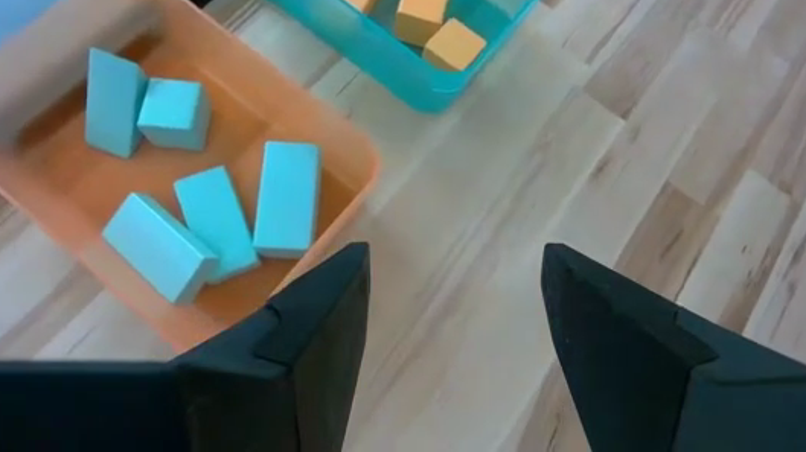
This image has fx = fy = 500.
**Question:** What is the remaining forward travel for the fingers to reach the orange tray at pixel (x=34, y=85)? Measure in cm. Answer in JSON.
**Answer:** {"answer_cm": 17.0}

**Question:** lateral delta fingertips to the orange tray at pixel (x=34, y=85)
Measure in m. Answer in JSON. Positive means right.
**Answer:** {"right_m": -0.220}

